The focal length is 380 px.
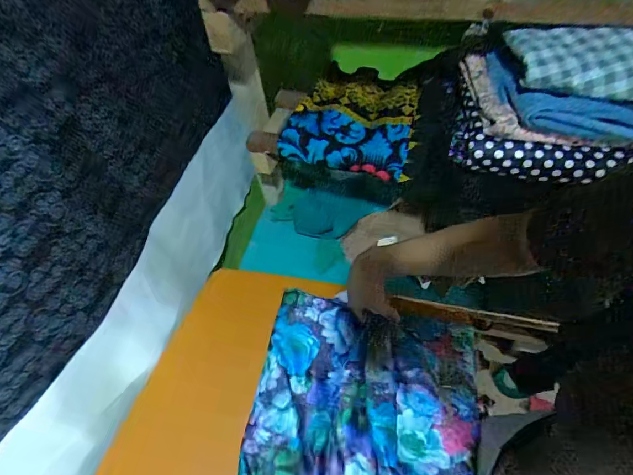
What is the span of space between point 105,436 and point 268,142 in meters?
0.541

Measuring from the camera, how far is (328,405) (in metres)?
0.523

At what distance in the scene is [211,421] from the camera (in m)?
0.860

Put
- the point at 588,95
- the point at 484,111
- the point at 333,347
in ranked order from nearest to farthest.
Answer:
the point at 588,95
the point at 484,111
the point at 333,347

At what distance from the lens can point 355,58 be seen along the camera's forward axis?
702 mm

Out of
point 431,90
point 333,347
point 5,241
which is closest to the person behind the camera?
point 5,241

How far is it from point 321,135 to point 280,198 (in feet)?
1.002

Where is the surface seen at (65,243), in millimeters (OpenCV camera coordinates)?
(-289, 7, 443)

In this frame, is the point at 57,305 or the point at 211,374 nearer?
the point at 57,305

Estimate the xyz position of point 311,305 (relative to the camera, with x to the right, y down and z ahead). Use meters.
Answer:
(-0.008, 0.105, 0.593)

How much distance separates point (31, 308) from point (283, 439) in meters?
0.340

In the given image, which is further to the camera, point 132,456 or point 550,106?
point 132,456

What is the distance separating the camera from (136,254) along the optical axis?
0.573 meters

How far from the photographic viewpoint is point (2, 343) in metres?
0.395

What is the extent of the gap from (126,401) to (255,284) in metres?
0.340

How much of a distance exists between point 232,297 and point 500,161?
1.968 feet

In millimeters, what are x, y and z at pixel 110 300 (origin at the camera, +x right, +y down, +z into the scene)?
(-275, 84, 514)

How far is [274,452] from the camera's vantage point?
19.77 inches

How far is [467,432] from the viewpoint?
0.491 meters

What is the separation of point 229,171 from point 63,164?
407mm

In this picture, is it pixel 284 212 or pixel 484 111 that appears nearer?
pixel 484 111

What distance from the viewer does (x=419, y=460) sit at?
48.0 cm

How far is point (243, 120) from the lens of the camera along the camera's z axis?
0.756 m
